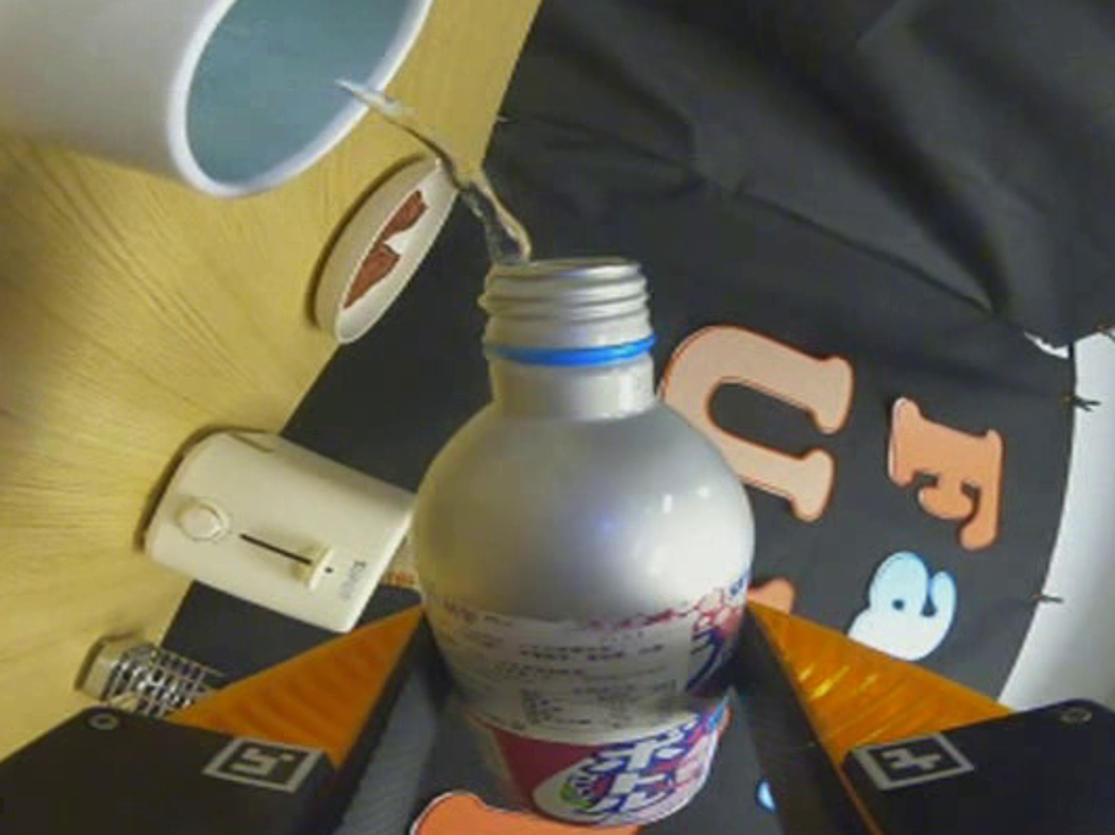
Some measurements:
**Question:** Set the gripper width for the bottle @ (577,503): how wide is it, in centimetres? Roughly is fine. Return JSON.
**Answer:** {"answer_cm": 6}

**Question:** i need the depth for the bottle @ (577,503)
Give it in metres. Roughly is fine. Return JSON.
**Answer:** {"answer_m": 0.10}

